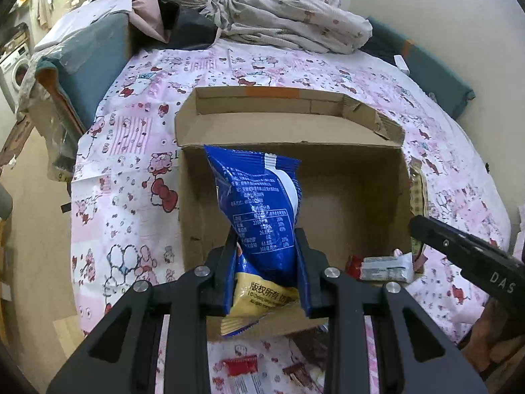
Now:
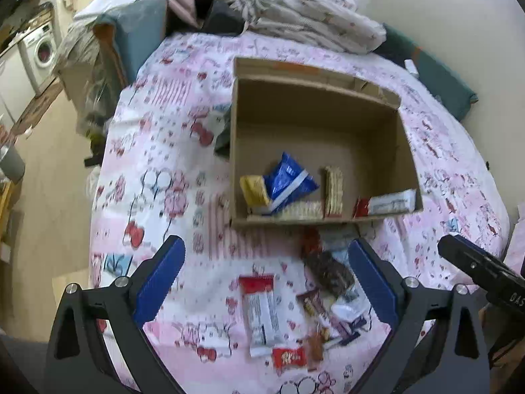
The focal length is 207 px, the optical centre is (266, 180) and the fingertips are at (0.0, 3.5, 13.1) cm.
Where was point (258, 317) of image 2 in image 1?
[245, 393]
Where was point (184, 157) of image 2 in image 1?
[148, 227]
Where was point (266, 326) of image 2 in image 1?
out of view
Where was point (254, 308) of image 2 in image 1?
[239, 387]
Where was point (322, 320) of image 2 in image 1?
[309, 391]
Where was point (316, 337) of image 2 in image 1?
out of view
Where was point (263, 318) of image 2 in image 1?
[249, 393]
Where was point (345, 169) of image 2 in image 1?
[332, 224]
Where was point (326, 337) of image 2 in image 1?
out of view
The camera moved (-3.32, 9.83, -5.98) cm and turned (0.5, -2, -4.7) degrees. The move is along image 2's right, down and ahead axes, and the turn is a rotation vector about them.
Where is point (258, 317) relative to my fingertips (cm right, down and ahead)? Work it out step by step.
Same point in image 1: (245, 393)
Lens distortion: too large to triangulate
Depth by eye ≈ 20.6 cm
Right of the camera ≈ -0.9 cm
Down from the camera ≈ 16.2 cm
Offset = (right, down, depth) − fingertips = (-0.9, 16.2, 20.6) − (0.0, 3.5, 13.1) = (-0.9, 12.7, 7.5) cm
Between the fingers? no
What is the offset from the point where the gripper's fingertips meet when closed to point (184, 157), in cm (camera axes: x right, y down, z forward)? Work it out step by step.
Same point in image 1: (148, 227)
Lens distortion: too large to triangulate
Depth by eye ≈ 33.1 cm
Right of the camera ≈ -13.9 cm
Down from the camera ≈ -4.0 cm
Offset = (right, down, depth) − fingertips = (-13.9, -4.0, 33.1) − (0.0, 3.5, 13.1) = (-13.9, -7.5, 20.0) cm
Between the fingers? no
